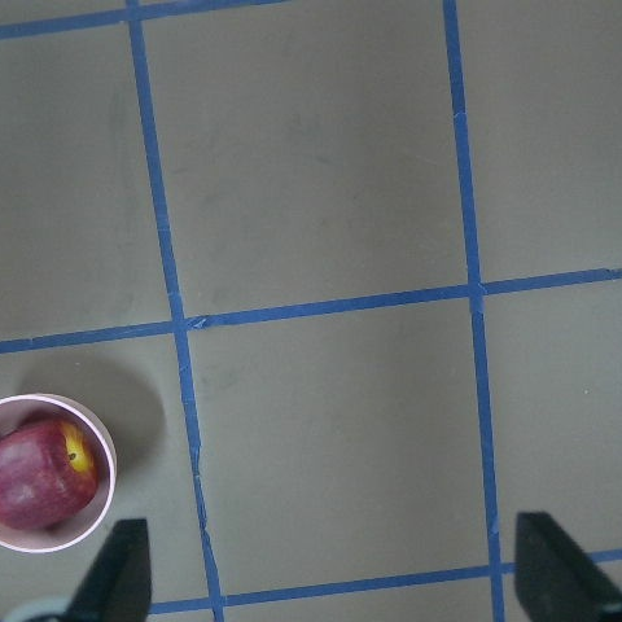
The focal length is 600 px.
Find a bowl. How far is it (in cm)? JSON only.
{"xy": [0, 417], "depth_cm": 46.7}
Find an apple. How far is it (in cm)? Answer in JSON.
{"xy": [38, 473], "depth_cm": 43.6}
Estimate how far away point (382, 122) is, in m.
0.457
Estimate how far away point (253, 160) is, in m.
0.461
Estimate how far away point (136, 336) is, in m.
0.478
